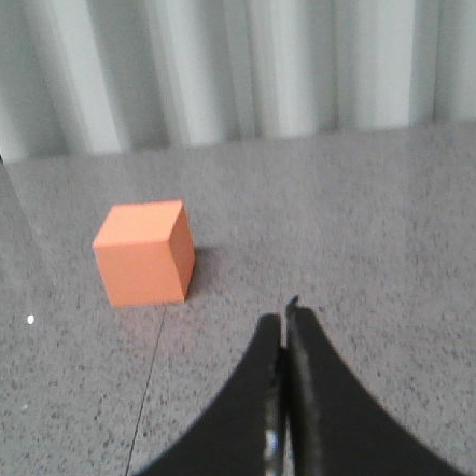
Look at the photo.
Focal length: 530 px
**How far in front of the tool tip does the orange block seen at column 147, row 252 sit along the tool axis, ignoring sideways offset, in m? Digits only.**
0.271

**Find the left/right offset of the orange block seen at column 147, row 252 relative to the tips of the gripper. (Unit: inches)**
left by 4.2

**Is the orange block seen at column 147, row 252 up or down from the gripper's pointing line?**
down

